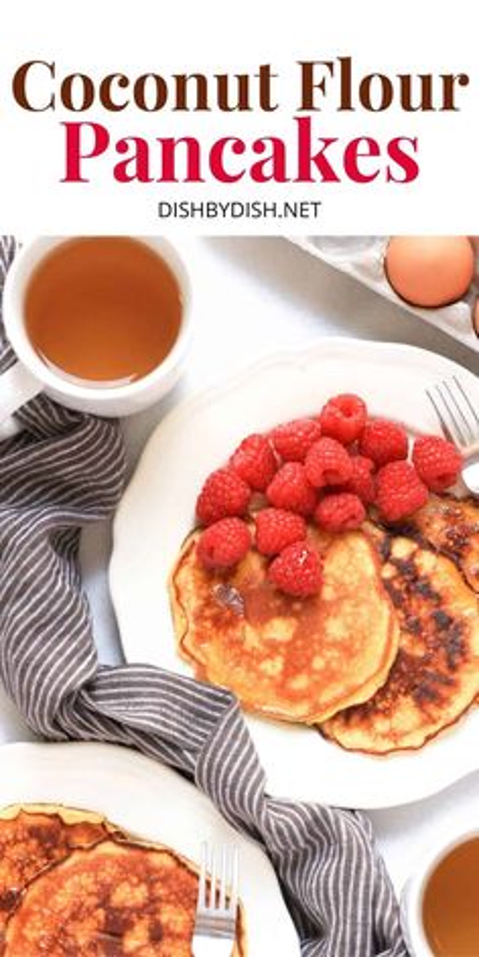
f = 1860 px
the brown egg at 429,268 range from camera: 884 millimetres
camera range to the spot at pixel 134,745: 887 millimetres
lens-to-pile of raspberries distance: 893 millimetres
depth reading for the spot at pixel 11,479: 899 millimetres
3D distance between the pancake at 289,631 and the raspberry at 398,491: 87 millimetres
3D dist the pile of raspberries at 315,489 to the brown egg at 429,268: 119 millimetres
